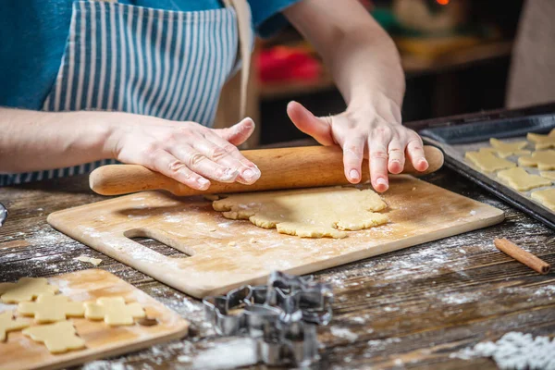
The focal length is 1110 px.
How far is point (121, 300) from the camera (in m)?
1.053
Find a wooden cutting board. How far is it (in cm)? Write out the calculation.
Location: (255, 245)
Endpoints: (55, 227), (503, 215)
Span in pixels = sqrt((503 - 55)^2 + (227 - 215)^2) = 448 px
Actual span ≈ 48.9 cm
Depth = focal length * actual span / span in pixels = 1110 * 48.9 / 448 = 121.2 cm
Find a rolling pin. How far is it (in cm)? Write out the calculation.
Location: (266, 163)
Endpoints: (92, 182), (441, 160)
Span in pixels = sqrt((441 - 92)^2 + (182 - 160)^2) = 350 px
Actual span ≈ 42.1 cm
Depth = focal length * actual span / span in pixels = 1110 * 42.1 / 350 = 133.5 cm
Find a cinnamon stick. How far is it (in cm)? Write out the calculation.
Location: (522, 255)
Endpoints: (494, 240), (548, 271)
Span in pixels = sqrt((548 - 494)^2 + (271 - 240)^2) = 62 px
Actual span ≈ 6.5 cm
Depth = focal length * actual span / span in pixels = 1110 * 6.5 / 62 = 116.4 cm
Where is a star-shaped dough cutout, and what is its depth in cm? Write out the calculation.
Location: (52, 308)
Endpoints: (18, 308), (84, 308)
Span in pixels = 84 - 18 = 66 px
Actual span ≈ 6.2 cm
Depth = focal length * actual span / span in pixels = 1110 * 6.2 / 66 = 104.3 cm
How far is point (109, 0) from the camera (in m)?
1.442
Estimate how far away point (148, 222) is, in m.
1.258
